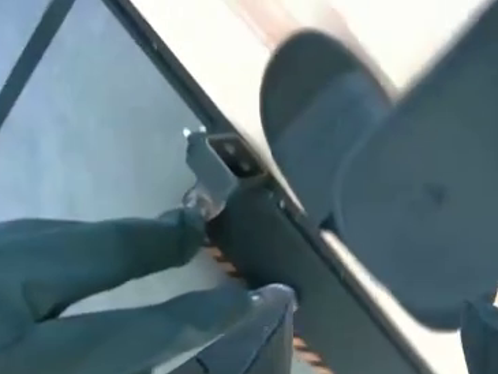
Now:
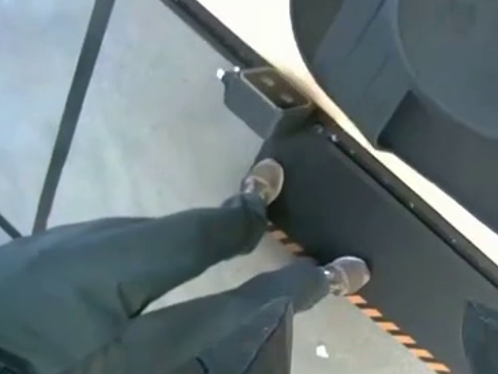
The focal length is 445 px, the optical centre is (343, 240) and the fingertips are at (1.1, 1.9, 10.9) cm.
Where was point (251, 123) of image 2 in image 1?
[208, 185]
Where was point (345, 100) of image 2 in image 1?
[296, 185]
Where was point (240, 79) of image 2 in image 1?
[205, 144]
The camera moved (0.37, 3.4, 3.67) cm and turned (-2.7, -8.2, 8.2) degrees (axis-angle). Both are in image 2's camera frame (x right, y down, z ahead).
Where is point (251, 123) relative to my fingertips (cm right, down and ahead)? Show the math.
In image 1: (208, 185)
Lens distortion: small
With the camera's turn undone = (208, 185) rotated by (2.7, 8.2, -8.2) degrees = (267, 181)
Parallax in y = 181 − 123 = 58 px
Pixels from centre = 181 − 240 = -59 px
Depth = (focal length × move down − pixels from centre × move ahead) ÷ parallax = (445 × 3.4 − (-59) × 3.67) ÷ 58 = (1513 − (-216.53)) ÷ 58 = 1729.53 ÷ 58 = 29.8 cm
Right of the camera = (x − centre x) × depth ÷ focal length = (251 − 343) × 29.8 ÷ 445 = -6.2 cm
Down from the camera = (y − centre y) × depth ÷ focal length = (123 − 240) × 29.8 ÷ 445 = -7.8 cm
From the fingertips = (right, down, depth) − fingertips = (-6.2, -7.8, 29.8) − (1.1, 1.9, 10.9) = (-7.3, -9.7, 18.9) cm
Between the fingers? no
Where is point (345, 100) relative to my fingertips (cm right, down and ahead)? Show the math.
In image 1: (296, 185)
Lens distortion: small
With the camera's turn undone = (296, 185) rotated by (2.7, 8.2, -8.2) degrees = (351, 167)
Parallax in y = 167 − 100 = 67 px
Pixels from centre = 167 − 240 = -73 px
Depth = (focal length × move down − pixels from centre × move ahead) ÷ parallax = (445 × 3.4 − (-73) × 3.67) ÷ 67 = (1513 − (-267.91)) ÷ 67 = 1780.91 ÷ 67 = 26.6 cm
Right of the camera = (x − centre x) × depth ÷ focal length = (345 − 343) × 26.6 ÷ 445 = 0.1 cm
Down from the camera = (y − centre y) × depth ÷ focal length = (100 − 240) × 26.6 ÷ 445 = -8.4 cm
From the fingertips = (right, down, depth) − fingertips = (0.1, -8.4, 26.6) − (1.1, 1.9, 10.9) = (-1.0, -10.3, 15.7) cm
Between the fingers? no
